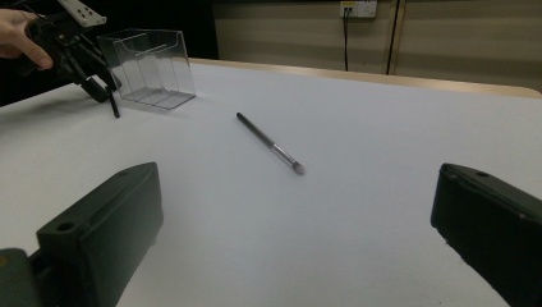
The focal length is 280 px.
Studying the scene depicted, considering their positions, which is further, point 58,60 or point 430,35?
point 430,35

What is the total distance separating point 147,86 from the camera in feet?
1.35

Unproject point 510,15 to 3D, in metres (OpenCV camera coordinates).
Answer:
(0.993, -0.565, 1.142)

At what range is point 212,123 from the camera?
14.57 inches

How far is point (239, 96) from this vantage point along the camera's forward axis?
43.6cm

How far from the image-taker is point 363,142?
0.988 feet

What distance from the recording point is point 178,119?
38.8 centimetres

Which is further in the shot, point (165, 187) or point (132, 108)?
point (132, 108)

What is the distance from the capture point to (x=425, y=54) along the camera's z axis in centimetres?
135.3

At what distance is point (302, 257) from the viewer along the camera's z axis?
19.0 cm

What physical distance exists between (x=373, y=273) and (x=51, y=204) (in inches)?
11.22

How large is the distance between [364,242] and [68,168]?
31.5 cm

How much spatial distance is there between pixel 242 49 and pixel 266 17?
0.851 ft

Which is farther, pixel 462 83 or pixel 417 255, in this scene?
pixel 462 83

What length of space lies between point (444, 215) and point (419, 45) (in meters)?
1.53

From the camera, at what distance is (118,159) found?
31.5 centimetres

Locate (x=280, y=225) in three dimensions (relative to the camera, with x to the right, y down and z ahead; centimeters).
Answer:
(0.8, 5.7, 21.5)
